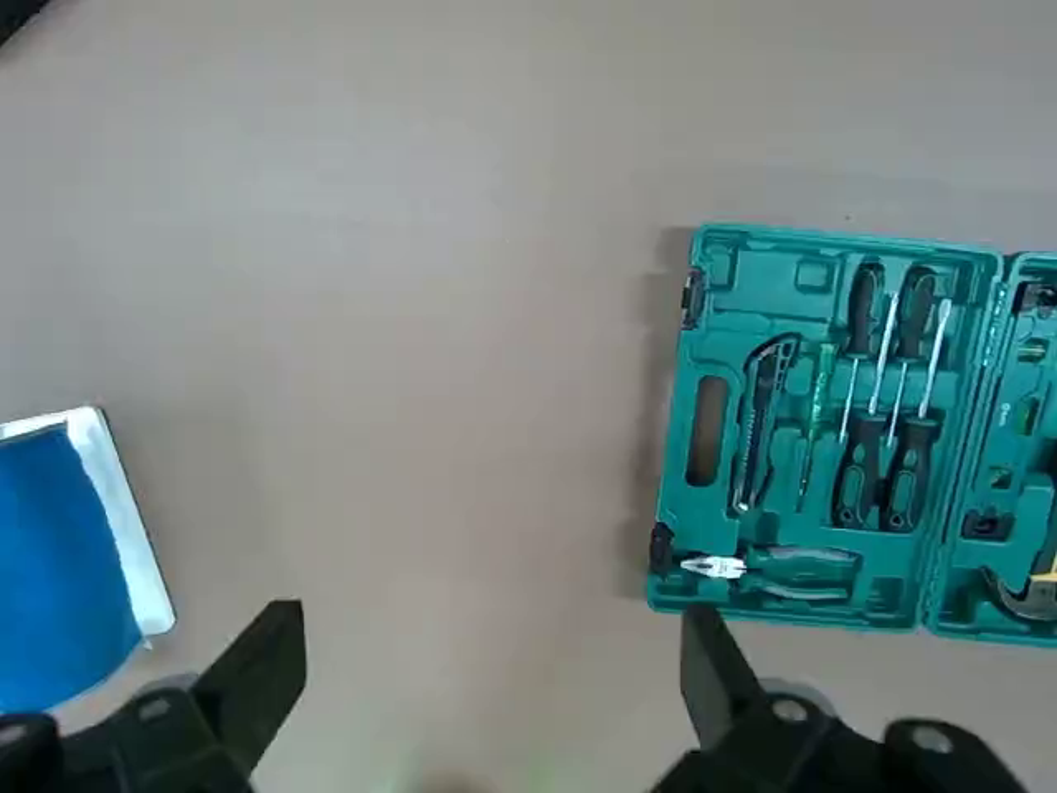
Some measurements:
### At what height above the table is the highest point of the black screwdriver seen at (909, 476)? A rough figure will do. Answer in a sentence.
It reaches 3 cm.

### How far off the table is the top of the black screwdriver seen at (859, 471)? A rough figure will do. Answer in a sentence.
Its top is 3 cm up.

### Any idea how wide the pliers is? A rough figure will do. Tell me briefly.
4 cm wide.

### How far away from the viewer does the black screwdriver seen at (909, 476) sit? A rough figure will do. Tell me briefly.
57 cm from the camera.

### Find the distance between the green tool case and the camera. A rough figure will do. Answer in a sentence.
The depth is 56 cm.

